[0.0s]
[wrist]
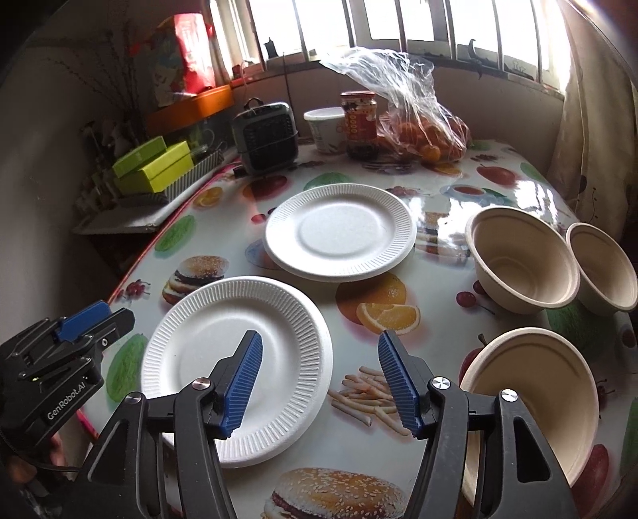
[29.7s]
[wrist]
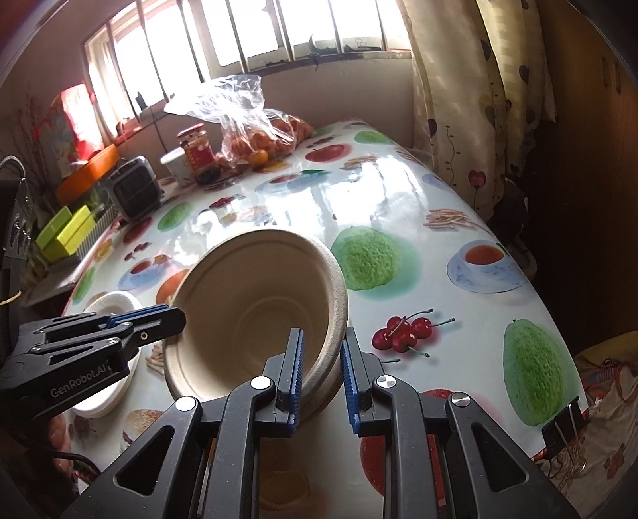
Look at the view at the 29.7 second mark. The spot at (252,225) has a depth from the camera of 32.3 centimetres.
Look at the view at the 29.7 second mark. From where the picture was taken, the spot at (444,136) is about 41.8 centimetres away.
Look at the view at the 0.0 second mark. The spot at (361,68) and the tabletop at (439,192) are 31.1 centimetres apart.
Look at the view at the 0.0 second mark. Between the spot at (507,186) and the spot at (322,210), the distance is 33.0 centimetres.
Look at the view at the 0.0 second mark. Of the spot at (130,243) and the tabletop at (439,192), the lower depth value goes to the tabletop at (439,192).
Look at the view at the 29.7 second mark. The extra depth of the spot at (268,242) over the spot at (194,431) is 11.6 centimetres.
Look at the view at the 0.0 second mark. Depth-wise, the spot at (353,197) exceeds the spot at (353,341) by 12.7 centimetres.
